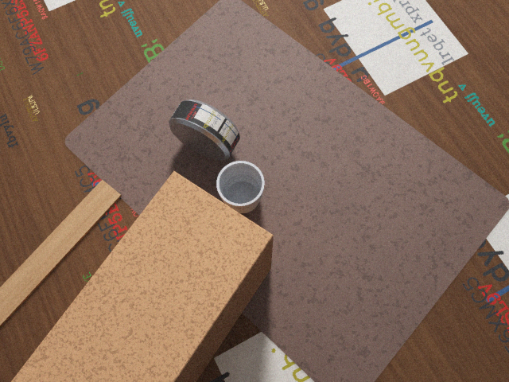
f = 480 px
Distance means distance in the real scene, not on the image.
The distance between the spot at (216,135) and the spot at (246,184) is 86mm.
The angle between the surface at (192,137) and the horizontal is 90 degrees.
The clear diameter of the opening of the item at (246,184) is 50mm.
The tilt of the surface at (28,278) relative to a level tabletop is 0 degrees.
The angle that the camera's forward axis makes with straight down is 19 degrees.
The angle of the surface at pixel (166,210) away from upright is 90 degrees.
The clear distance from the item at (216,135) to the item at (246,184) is 15mm.
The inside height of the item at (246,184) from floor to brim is 48mm.
